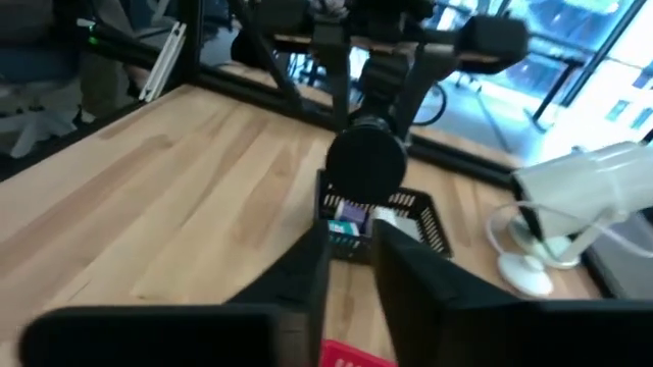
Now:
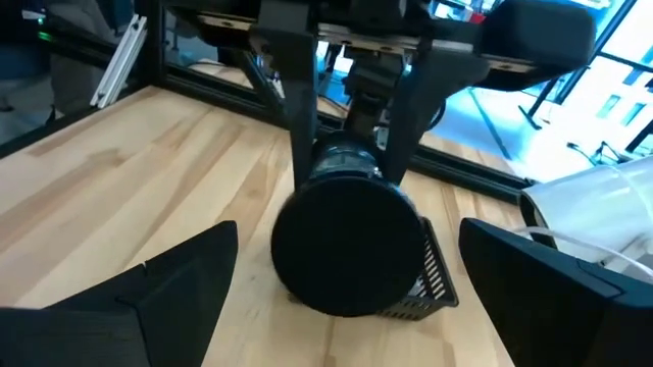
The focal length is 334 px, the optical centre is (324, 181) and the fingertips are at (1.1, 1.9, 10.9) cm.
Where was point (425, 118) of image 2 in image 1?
[421, 93]
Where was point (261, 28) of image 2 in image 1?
[315, 41]
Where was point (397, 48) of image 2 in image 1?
[404, 49]
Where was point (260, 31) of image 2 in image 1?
[315, 43]
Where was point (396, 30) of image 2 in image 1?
[401, 38]
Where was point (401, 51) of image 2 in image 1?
[407, 51]
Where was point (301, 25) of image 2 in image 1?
[339, 39]
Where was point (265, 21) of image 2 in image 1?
[317, 37]
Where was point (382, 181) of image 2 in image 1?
[391, 134]
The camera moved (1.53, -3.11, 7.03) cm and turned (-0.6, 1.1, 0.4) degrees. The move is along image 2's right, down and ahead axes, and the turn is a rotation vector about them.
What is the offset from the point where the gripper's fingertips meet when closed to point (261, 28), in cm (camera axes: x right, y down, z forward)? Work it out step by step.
Match in image 1: (315, 41)
Lens distortion: small
With the camera's turn undone = (315, 41) rotated by (0.6, -1.1, -0.4) degrees = (308, 37)
Disparity in x = 308 - 261 = 47 px
Pixels from centre = 308 - 324 = -16 px
Depth = (focal length * move right - pixels from centre * move ahead) / disparity = (334 * 1.53 - (-16) * 7.03) / 47 = (511.02 - (-112.48)) / 47 = 623.5 / 47 = 13.3 cm
Right of the camera = (x - centre x) * depth / focal length = (261 - 324) * 13.3 / 334 = -2.5 cm
Down from the camera = (y - centre y) * depth / focal length = (28 - 181) * 13.3 / 334 = -6.1 cm
From the fingertips = (right, down, depth) - fingertips = (-2.5, -6.1, 13.3) - (1.1, 1.9, 10.9) = (-3.6, -8.0, 2.4) cm
Would closing now pinch that exact spot? no
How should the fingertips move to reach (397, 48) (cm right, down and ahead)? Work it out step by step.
Match in image 1: (404, 49)
Lens distortion: small
With the camera's turn undone = (404, 49) rotated by (0.6, -1.1, -0.4) degrees = (397, 45)
Disparity in y = 45 - 48 = -3 px, too small to triangulate
Estimated depth ~ 16.6 cm
Right of the camera = (x - centre x) * depth / focal length = (397 - 324) * 16.6 / 334 = 3.6 cm
Down from the camera = (y - centre y) * depth / focal length = (48 - 181) * 16.6 / 334 = -6.6 cm
From the fingertips = (right, down, depth) - fingertips = (3.6, -6.6, 16.6) - (1.1, 1.9, 10.9) = (2.5, -8.5, 5.7) cm
Would closing now pinch that exact spot? no
